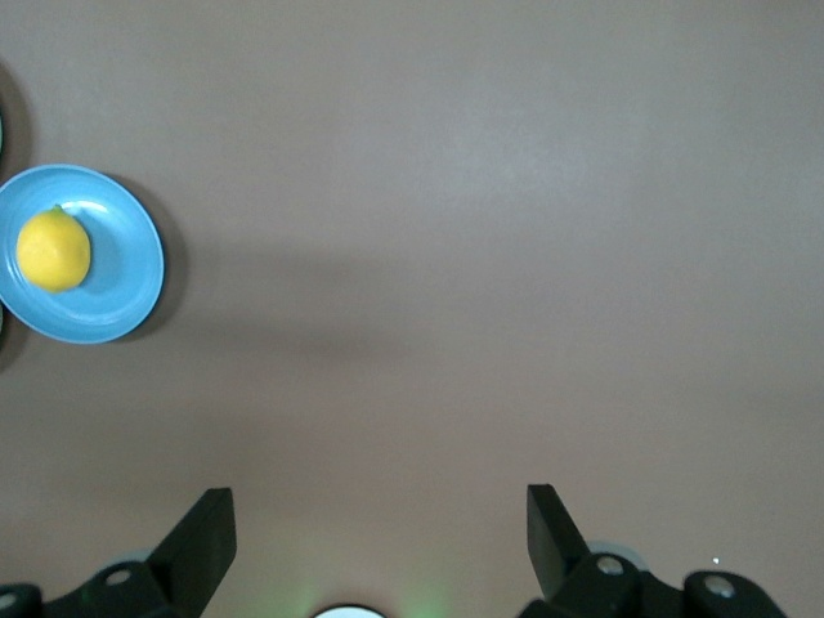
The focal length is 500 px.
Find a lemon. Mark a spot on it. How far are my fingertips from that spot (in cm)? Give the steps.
Where the fingertips would meet: pixel (382, 492), depth ≈ 16.4 cm
Lemon: pixel (53, 250), depth ≈ 51.4 cm
Ahead = object depth - fingertip depth = 51.4 - 16.4 = 35.0 cm
Right of the fingertips ≈ -36.6 cm
Down from the fingertips ≈ -12.3 cm
Total distance = sqrt(ahead^2 + right^2 + down^2) = sqrt(35.0^2 + (-36.6)^2 + (-12.3)^2) = 52.1 cm
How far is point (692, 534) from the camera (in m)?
0.66
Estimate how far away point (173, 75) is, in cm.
52.3
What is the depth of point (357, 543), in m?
0.66
